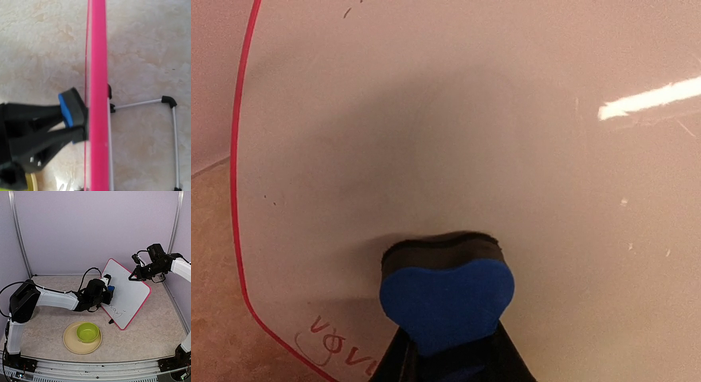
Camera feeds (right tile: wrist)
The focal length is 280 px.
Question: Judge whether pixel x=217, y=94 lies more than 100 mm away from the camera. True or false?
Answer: true

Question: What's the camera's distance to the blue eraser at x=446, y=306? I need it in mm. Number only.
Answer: 73

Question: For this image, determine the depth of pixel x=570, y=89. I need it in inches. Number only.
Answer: 3.0

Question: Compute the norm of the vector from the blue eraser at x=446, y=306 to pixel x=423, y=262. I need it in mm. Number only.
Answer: 14

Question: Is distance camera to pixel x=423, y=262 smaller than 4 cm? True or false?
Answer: false

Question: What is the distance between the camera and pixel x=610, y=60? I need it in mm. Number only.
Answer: 71

